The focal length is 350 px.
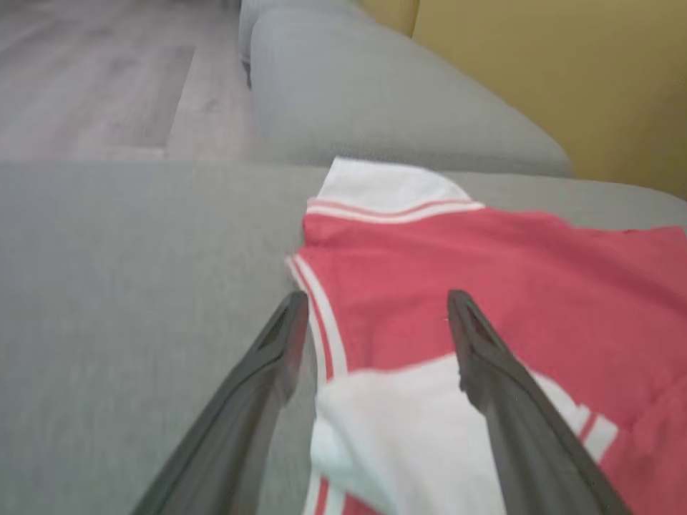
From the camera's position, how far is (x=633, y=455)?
13.8cm

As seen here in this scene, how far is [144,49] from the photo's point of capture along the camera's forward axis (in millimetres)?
1740

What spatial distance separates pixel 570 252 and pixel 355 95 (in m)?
0.458

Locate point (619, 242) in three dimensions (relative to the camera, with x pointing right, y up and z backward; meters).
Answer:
(0.241, 0.014, -0.283)

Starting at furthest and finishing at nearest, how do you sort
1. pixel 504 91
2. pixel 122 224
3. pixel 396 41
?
pixel 396 41
pixel 504 91
pixel 122 224

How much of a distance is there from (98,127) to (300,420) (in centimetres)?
126.7

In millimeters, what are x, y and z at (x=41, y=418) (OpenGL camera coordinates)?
(-118, -63, -139)

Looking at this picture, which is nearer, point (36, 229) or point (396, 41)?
point (36, 229)

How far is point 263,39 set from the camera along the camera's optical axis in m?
1.006

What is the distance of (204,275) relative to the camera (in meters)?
0.206

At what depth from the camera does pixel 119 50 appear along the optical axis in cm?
166.6

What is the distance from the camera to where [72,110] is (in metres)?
1.156

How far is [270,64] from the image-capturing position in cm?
82.9

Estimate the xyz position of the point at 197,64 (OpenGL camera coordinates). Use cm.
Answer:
(-67.8, 89.7, -170.0)

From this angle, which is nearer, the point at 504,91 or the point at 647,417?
the point at 647,417

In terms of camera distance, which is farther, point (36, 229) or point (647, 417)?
point (36, 229)

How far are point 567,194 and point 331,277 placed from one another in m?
0.345

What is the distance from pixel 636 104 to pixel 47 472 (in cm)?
85.0

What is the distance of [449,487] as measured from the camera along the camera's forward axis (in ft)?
0.400

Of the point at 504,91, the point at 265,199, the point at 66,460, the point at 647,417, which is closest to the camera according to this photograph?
the point at 66,460

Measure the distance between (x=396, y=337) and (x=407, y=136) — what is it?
0.425 metres

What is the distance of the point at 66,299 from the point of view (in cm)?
18.3

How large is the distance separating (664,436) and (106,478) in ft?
0.817
